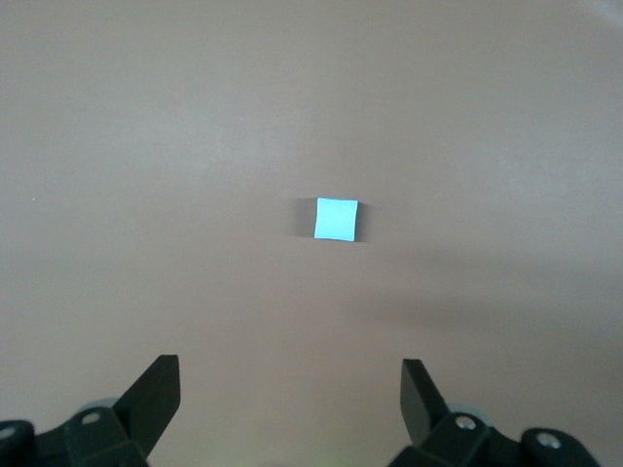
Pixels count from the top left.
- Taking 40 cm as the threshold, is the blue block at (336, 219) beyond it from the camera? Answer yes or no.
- yes
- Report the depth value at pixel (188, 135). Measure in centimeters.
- 62 cm
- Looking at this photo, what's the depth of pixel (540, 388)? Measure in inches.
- 25 in
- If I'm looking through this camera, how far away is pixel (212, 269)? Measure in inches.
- 25 in
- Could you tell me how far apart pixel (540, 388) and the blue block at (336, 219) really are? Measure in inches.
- 18 in
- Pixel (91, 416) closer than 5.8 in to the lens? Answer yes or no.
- yes
